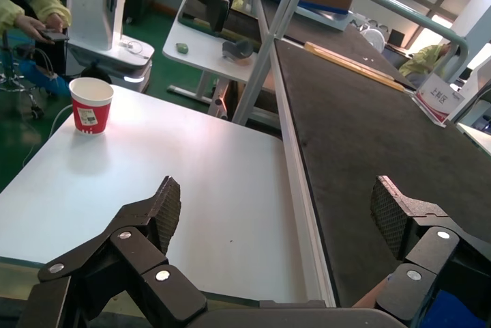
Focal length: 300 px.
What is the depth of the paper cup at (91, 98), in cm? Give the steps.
Physical size: about 11.9 cm
Opposite edges: (91, 78), (91, 133)
Apparent size = 133 - 78 = 55 px
Distance = focal length * physical size / apparent size = 300 * 11.9 / 55 = 64.9 cm
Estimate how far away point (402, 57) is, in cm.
481.8
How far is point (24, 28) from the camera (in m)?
1.220
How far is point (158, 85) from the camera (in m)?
2.479
